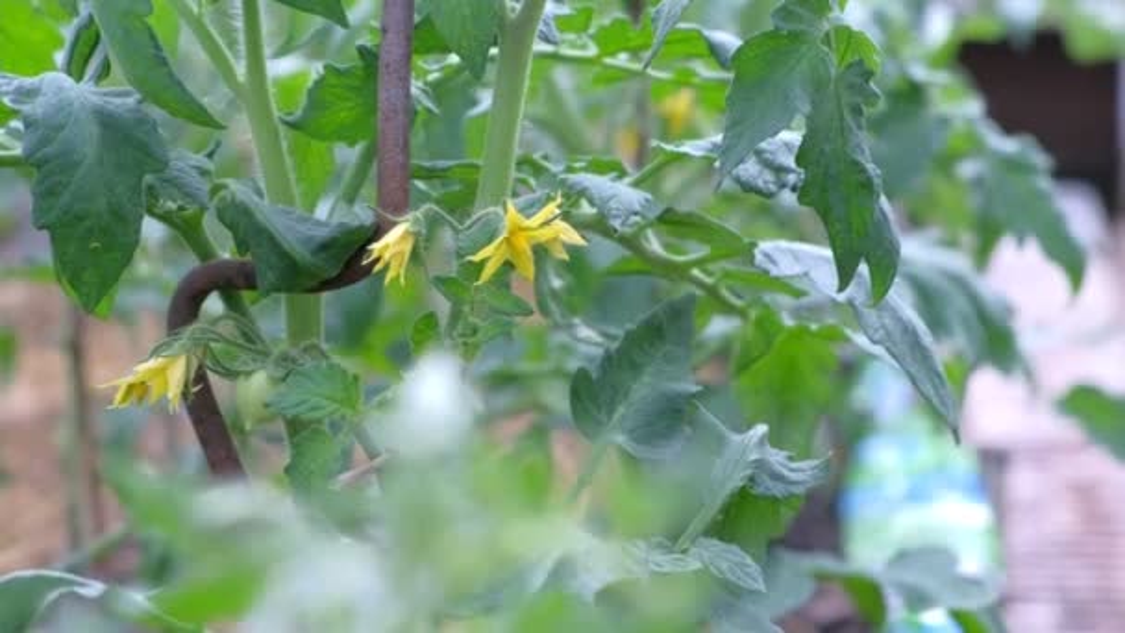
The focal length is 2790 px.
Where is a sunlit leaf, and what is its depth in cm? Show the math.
Location: (285, 239)
Endpoints: (215, 210), (343, 263)
Span in pixels = sqrt((343 - 215)^2 + (263 - 210)^2) = 139 px
Actual span: about 3.8 cm
Distance from the camera = focal length * actual span / span in pixels = 2790 * 3.8 / 139 = 76.3 cm
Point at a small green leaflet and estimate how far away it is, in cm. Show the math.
Location: (846, 176)
Endpoints: (835, 74), (876, 298)
Span in pixels = sqrt((876 - 835)^2 + (298 - 74)^2) = 228 px
Actual span: about 5.9 cm
Distance from the camera = focal length * actual span / span in pixels = 2790 * 5.9 / 228 = 72.2 cm
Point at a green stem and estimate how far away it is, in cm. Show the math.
Location: (635, 67)
Endpoints: (537, 50), (729, 82)
Span in pixels = sqrt((729 - 537)^2 + (82 - 50)^2) = 195 px
Actual span: about 6.3 cm
Distance from the camera = focal length * actual span / span in pixels = 2790 * 6.3 / 195 = 90.1 cm
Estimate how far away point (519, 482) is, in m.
0.512
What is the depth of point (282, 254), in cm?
75.3
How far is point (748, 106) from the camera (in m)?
0.723
